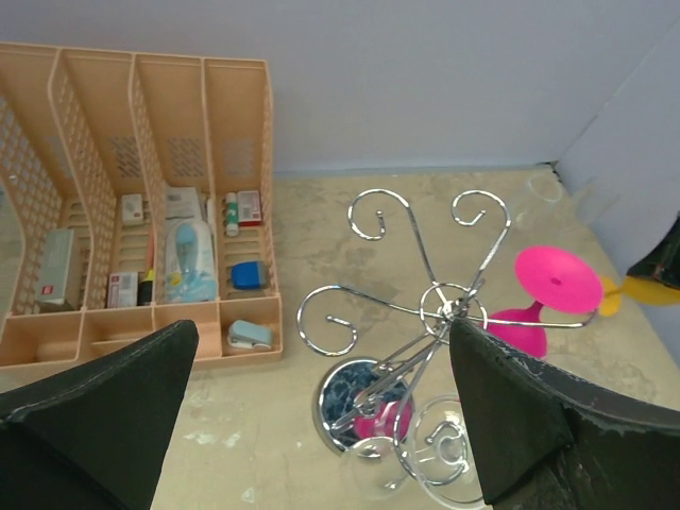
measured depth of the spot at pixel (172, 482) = 504 mm
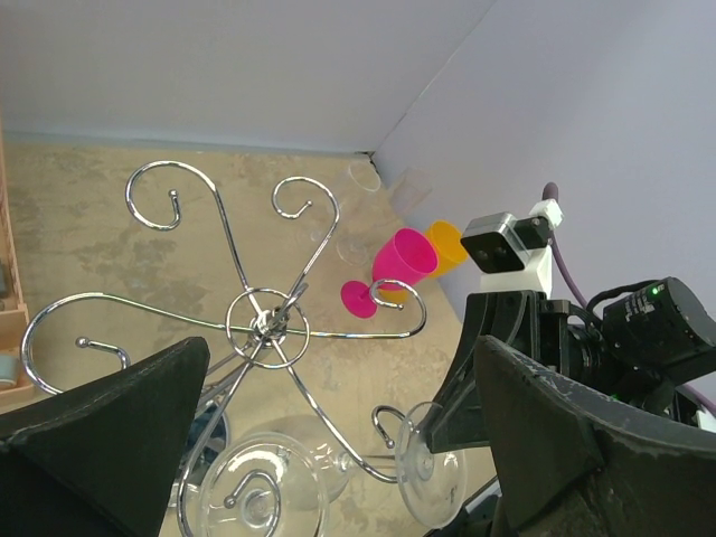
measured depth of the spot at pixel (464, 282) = 926 mm
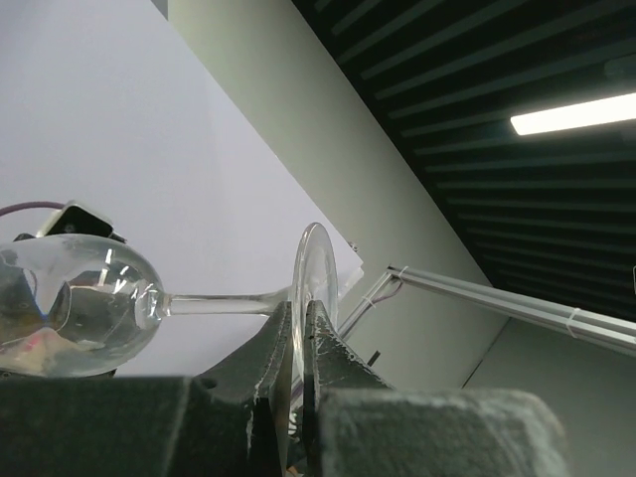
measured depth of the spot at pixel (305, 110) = 2254 mm
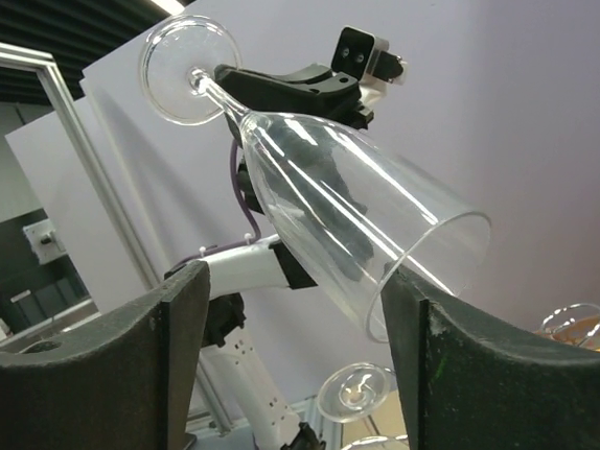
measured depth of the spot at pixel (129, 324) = 87 mm
